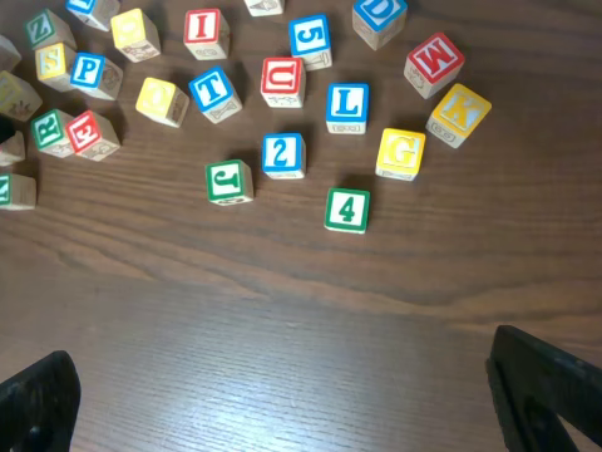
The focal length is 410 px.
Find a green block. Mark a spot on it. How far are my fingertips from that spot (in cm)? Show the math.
Where the fingertips would meet: pixel (268, 373), depth: about 9.5 cm
Green block: pixel (346, 201), depth: about 30.2 cm
Ahead = object depth - fingertip depth = 30.2 - 9.5 = 20.7 cm
Right of the fingertips: about 5.7 cm
Down from the fingertips: about -5.2 cm
Distance = sqrt(ahead^2 + right^2 + down^2) = sqrt(20.7^2 + 5.7^2 + (-5.2)^2) = 22.1 cm
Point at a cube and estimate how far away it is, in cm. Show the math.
Location: (230, 183)
Opposite edges: (226, 161), (232, 203)
Size in pixels = sqrt((232 - 226)^2 + (203 - 161)^2) = 42 px
Actual size: about 3.4 cm
Distance from the camera = focal length * actual size / size in pixels = 410 * 3.4 / 42 = 33.2 cm
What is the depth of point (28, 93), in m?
0.383
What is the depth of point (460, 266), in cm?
31.0
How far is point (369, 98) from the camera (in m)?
0.335
